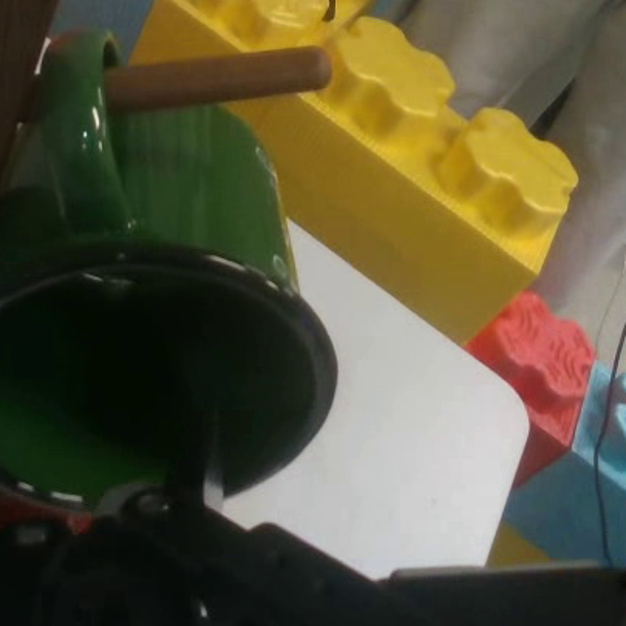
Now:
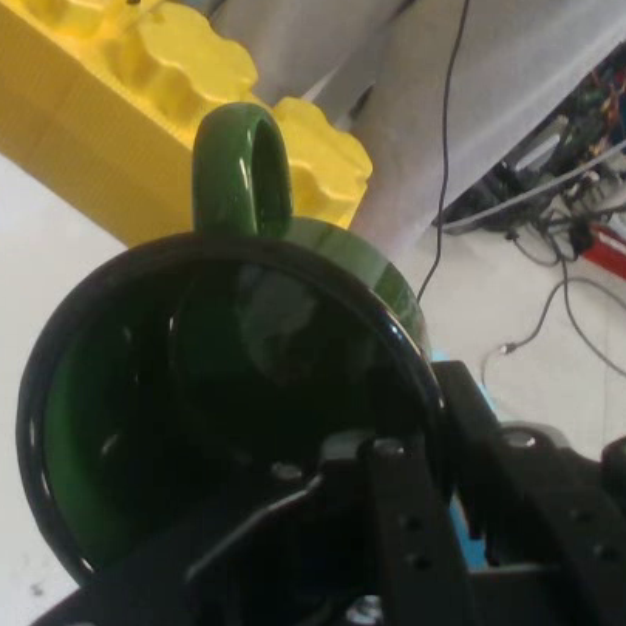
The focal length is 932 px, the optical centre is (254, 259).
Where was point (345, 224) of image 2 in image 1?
[548, 240]
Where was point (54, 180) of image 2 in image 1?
hidden
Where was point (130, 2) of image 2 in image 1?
[326, 18]
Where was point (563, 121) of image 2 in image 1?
out of view
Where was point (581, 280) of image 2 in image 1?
out of view
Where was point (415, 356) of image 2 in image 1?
moved
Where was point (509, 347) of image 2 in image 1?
out of view
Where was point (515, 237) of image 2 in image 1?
out of view
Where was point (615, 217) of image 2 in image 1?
out of view
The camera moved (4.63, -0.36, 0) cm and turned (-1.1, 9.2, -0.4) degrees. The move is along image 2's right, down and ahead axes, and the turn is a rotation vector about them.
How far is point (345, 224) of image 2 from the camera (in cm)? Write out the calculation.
Match in image 1: (548, 240)
Lens distortion: small
With the camera's turn undone = (548, 240) rotated by (1.1, -9.2, 0.4) degrees = (390, 225)
Disparity in x = 390 − 345 = 45 px
Pixels from centre = 390 − 254 = 136 px
Depth = (focal length × move right − pixels from centre × move ahead) ÷ disparity = (932 × 4.63 − 136 × 0) ÷ 45 = (4315.16 − 0) ÷ 45 = 4315.16 ÷ 45 = 95.9 cm
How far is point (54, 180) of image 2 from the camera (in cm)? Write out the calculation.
Match in image 1: hidden, so can't triangulate
Depth ≈ 93.5 cm
